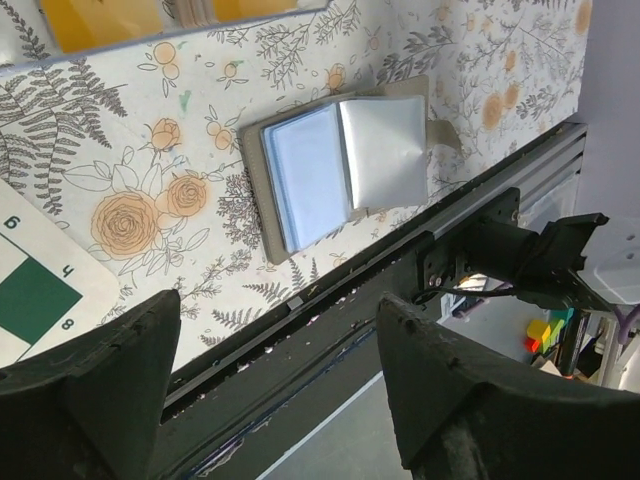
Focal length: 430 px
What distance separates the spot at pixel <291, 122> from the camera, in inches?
About 11.5 in.
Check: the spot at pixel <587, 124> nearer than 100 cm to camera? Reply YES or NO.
YES.
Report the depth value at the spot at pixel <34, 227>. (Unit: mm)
About 207 mm.
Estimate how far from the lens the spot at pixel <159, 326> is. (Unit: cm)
About 11.8 cm.
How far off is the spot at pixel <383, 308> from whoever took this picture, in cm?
About 13.9 cm.
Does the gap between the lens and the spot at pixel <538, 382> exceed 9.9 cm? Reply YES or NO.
NO.
